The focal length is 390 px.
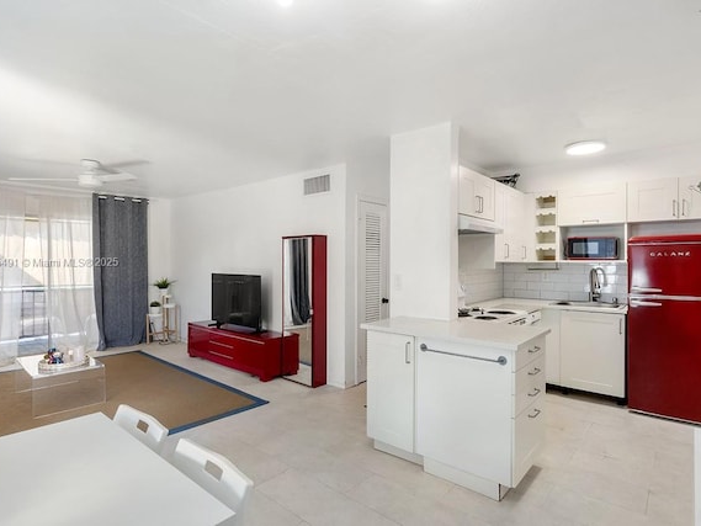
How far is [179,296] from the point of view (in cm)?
671

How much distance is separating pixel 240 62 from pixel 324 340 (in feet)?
9.88

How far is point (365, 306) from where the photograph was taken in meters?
4.37

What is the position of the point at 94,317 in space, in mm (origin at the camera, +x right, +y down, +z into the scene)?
(-3868, 820, 5913)

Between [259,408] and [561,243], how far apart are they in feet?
11.8

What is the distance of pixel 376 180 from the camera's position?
4.48 metres

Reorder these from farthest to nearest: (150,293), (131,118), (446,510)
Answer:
(150,293) > (131,118) > (446,510)

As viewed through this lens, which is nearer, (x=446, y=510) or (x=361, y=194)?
(x=446, y=510)

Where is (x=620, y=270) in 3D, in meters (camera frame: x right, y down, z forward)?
(2.84, 0.08, 4.04)

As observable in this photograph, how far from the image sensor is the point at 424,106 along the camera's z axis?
8.57ft

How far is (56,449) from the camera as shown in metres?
1.39

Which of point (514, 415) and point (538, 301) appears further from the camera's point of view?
point (538, 301)

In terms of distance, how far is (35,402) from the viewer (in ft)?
11.8

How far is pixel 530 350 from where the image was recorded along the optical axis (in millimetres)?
2351

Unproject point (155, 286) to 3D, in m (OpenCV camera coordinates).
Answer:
(-3.28, 0.40, 6.59)

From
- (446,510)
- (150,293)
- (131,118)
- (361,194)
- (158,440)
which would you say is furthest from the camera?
(150,293)

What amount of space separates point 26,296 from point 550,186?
682cm

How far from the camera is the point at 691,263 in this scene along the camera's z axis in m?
3.19

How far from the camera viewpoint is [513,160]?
4.08 meters

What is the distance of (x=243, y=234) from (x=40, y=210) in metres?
2.82

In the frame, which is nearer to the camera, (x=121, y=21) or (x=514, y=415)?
(x=121, y=21)

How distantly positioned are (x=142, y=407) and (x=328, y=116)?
3.16 m

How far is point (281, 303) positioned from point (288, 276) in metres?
0.54
